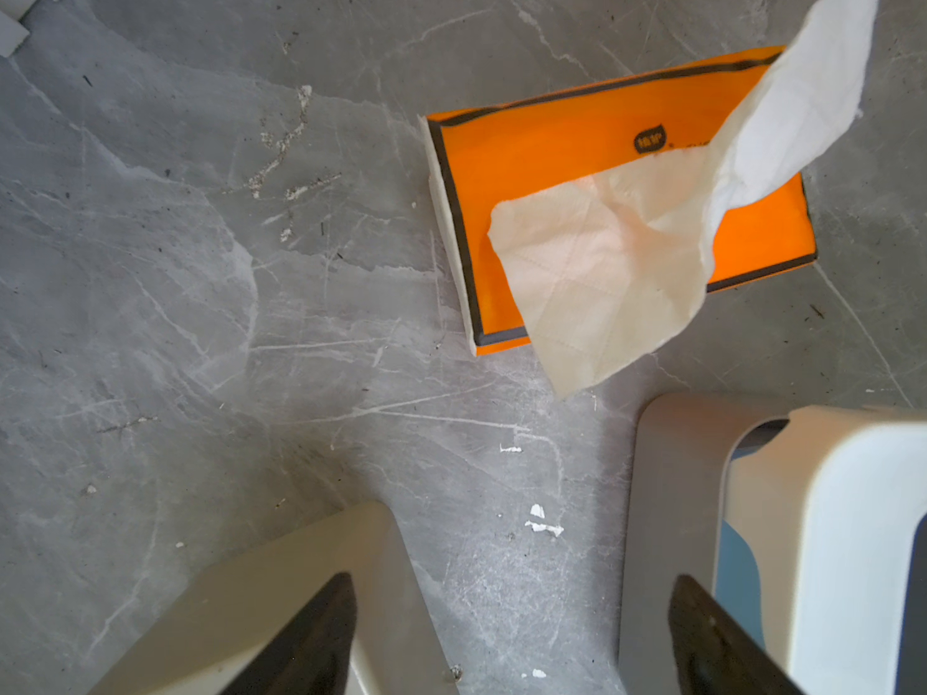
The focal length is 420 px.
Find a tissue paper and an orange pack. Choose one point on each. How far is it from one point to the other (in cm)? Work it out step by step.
Tissue paper: at (600, 244), depth: about 13.7 cm
Orange pack: at (505, 151), depth: about 15.2 cm
Offset across the image: about 4.8 cm
Depth offset = 15.2 - 13.7 = 1.5 cm
Total distance = sqrt(offset across the image^2 + depth offset^2) = sqrt(4.8^2 + 1.5^2) = 5.0 cm
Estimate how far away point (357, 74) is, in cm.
22.0
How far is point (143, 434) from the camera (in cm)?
21.7
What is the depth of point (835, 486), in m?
0.138
